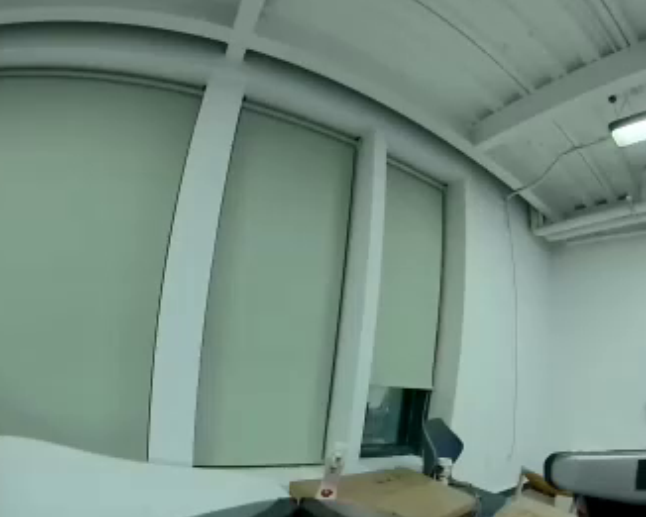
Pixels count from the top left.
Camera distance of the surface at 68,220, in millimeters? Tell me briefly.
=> Looking through the camera, the surface at 68,220 is about 1226 millimeters away.
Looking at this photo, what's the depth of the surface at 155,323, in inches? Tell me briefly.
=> The distance from the camera to the surface at 155,323 is 51.0 inches.
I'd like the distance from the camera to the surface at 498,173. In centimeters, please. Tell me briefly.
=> From where the picture was taken, the surface at 498,173 is about 235.3 centimeters away.
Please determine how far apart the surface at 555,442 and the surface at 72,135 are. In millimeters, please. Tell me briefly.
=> The surface at 72,135 lies at a distance from the surface at 555,442 of about 4388 millimeters.
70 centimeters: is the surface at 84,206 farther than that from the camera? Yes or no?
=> yes
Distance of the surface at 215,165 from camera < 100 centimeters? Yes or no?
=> no
